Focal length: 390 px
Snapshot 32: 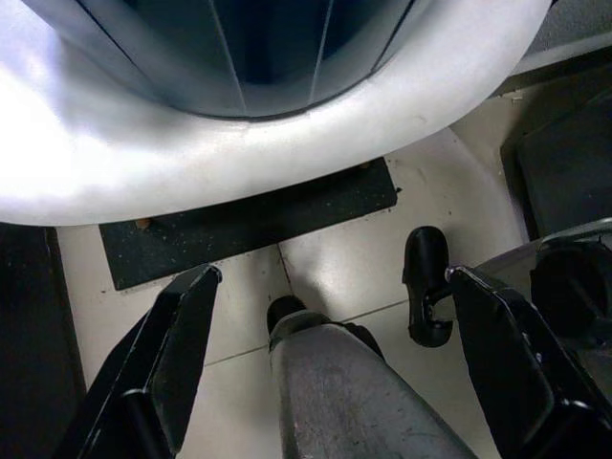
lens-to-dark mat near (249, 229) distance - 650 mm
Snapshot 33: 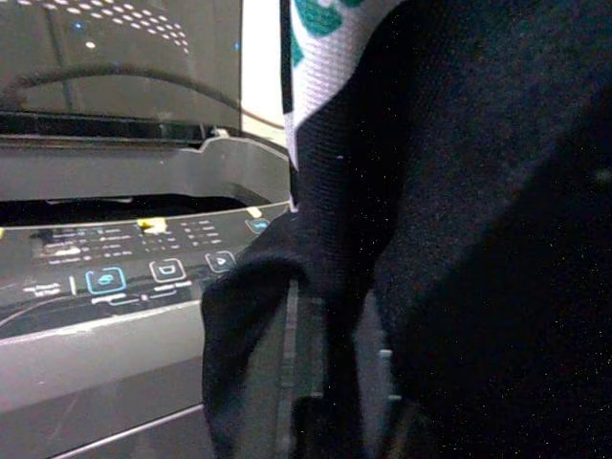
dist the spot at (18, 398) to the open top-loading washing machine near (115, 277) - 76 mm
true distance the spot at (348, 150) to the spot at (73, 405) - 220 mm
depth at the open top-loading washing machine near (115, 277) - 243 mm
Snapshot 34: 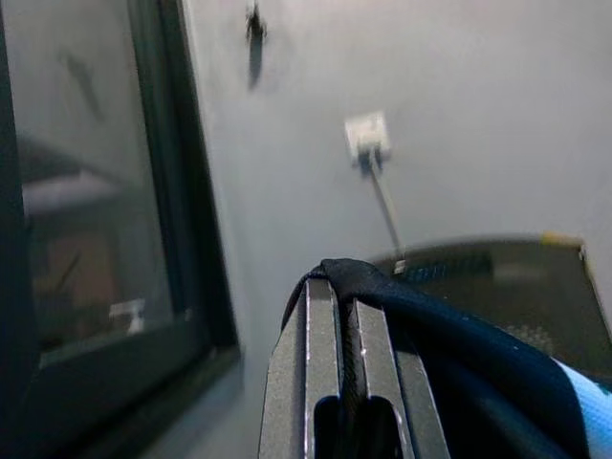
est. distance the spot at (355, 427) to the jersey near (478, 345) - 34 mm
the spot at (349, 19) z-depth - 880 mm
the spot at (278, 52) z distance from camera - 886 mm
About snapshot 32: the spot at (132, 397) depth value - 66 mm
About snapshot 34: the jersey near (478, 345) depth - 82 mm
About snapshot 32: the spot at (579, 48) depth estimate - 598 mm
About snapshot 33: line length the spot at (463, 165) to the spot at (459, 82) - 13 mm
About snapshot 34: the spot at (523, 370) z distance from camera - 80 mm
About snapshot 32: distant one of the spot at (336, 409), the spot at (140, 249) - the spot at (140, 249)
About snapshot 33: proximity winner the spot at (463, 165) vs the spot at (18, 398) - the spot at (463, 165)
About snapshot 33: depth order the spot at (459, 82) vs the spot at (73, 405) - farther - the spot at (73, 405)
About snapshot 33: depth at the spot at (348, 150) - 69 mm
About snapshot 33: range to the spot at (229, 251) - 291 mm
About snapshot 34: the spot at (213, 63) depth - 896 mm
